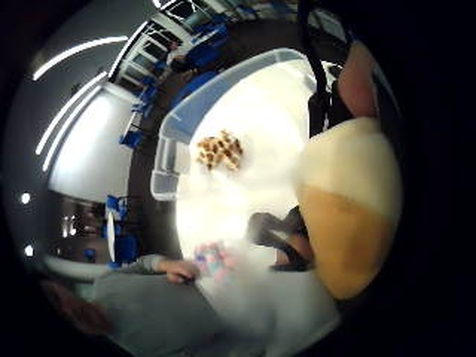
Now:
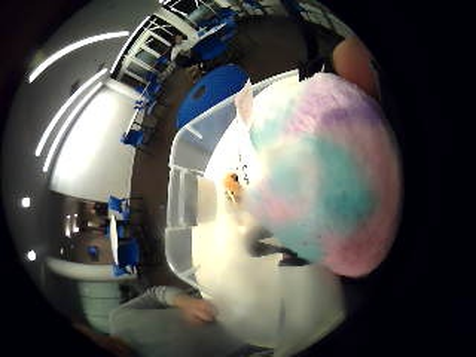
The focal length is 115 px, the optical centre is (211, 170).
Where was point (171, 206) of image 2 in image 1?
[160, 154]
